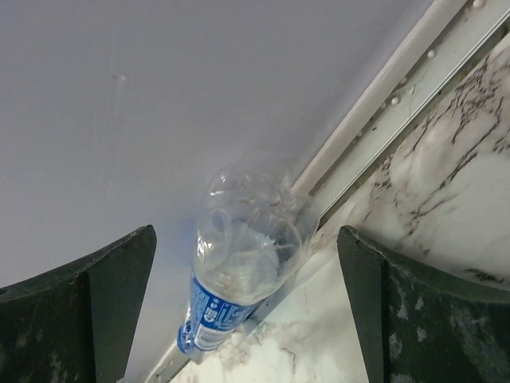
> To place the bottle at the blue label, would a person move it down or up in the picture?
down
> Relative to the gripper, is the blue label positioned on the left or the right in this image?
left
